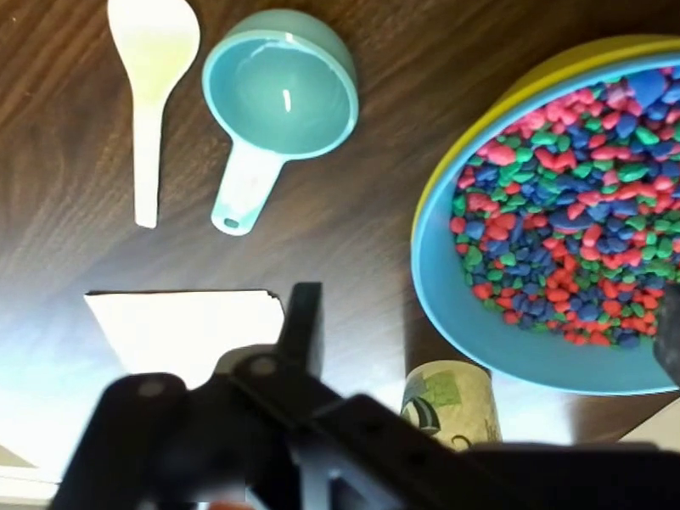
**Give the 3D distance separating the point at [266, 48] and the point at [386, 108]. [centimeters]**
~6.2 cm

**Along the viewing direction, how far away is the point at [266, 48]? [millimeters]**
~249 mm

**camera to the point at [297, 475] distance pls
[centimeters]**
~10.1 cm

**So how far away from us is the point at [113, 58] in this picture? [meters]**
~0.280 m

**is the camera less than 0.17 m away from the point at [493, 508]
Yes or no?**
yes

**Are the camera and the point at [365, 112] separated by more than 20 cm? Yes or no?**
yes

